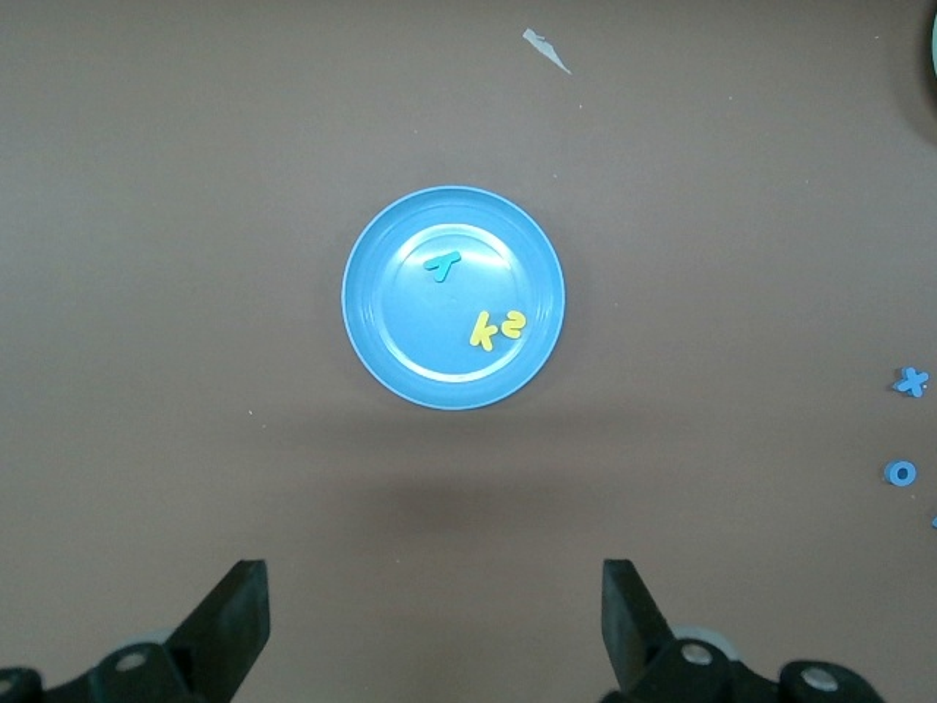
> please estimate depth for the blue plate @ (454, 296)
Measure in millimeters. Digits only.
522
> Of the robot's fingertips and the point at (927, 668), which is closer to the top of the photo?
the robot's fingertips
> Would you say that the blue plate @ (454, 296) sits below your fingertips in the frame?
no
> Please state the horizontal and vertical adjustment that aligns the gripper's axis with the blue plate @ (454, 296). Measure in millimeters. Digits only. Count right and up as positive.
(-7, 87)
